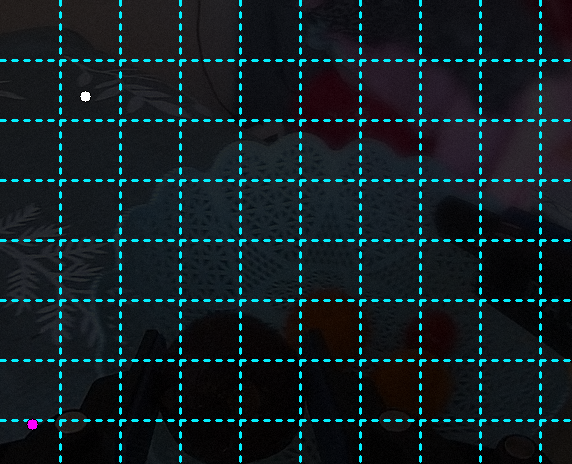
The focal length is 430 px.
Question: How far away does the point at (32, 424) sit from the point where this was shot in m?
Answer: 0.154

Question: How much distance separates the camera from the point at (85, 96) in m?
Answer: 0.377

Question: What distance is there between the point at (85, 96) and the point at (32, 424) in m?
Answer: 0.329

